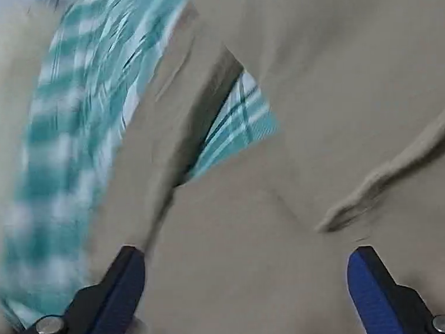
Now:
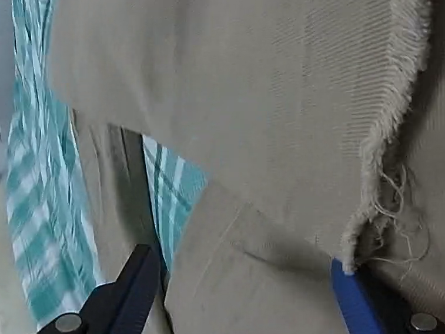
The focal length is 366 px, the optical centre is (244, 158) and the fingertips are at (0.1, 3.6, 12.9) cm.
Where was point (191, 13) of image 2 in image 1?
[335, 39]
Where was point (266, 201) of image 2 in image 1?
[302, 164]
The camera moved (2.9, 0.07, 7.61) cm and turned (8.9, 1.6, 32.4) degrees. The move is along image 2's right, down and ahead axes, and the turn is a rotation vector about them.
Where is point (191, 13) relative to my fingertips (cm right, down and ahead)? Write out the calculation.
Match in image 1: (335, 39)
Lens distortion: too large to triangulate
Depth by eye ≈ 11.8 cm
Right of the camera ≈ -1.8 cm
Down from the camera ≈ -5.0 cm
From the fingertips = (right, down, depth) - fingertips = (-1.8, -5.0, 11.8) - (0.1, 3.6, 12.9) = (-1.9, -8.6, -1.1) cm
Between the fingers? no
